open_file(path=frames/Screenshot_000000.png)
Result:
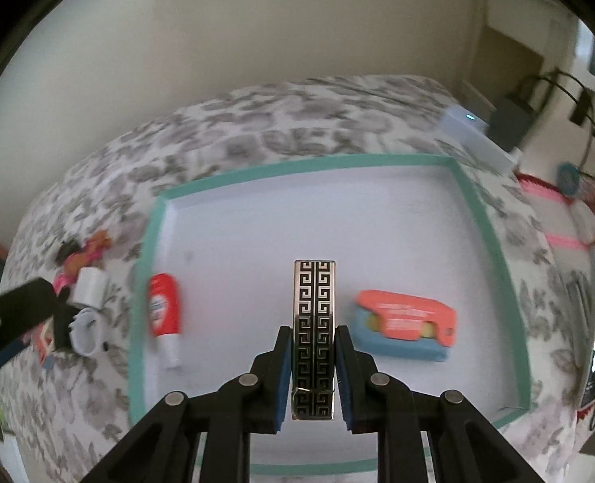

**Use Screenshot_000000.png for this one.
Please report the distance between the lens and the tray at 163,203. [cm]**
The camera is separated from the tray at 163,203 by 22.2 cm.

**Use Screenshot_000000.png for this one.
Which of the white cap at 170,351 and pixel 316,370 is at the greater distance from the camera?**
Between the white cap at 170,351 and pixel 316,370, the more distant from the lens is the white cap at 170,351.

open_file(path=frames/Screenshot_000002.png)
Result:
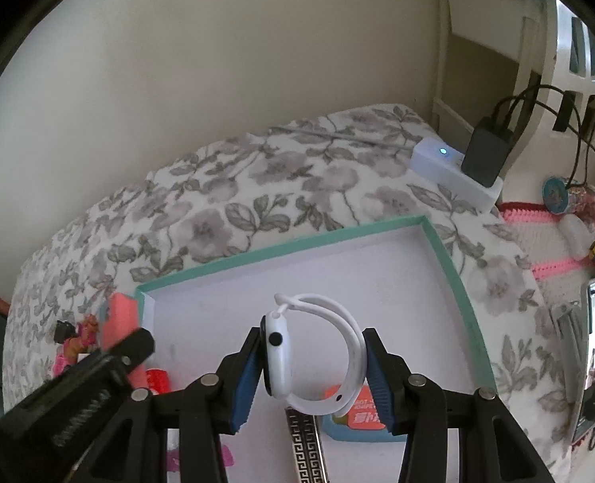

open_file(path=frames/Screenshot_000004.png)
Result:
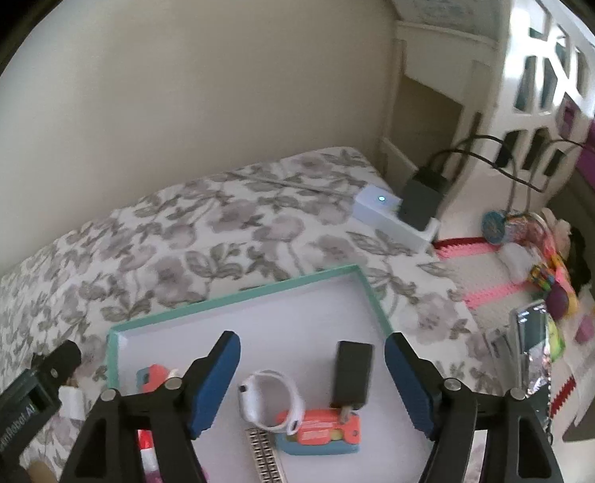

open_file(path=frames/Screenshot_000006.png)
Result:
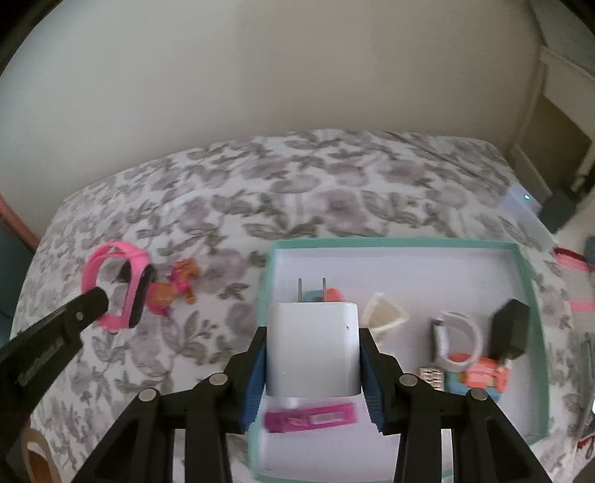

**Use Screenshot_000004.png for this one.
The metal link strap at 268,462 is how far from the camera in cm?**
The metal link strap at 268,462 has a depth from the camera of 14.0 cm.

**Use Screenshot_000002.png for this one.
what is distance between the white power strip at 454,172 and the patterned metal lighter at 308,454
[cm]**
The distance of the white power strip at 454,172 from the patterned metal lighter at 308,454 is about 30.5 cm.

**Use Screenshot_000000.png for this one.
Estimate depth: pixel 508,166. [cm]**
Pixel 508,166 has a depth from the camera of 20.5 cm.

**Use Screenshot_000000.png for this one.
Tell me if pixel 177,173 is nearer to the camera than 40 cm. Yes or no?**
Yes.

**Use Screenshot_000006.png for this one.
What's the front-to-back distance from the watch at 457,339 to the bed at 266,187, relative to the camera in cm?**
The bed at 266,187 is more remote from the camera than the watch at 457,339 by 16.3 cm.

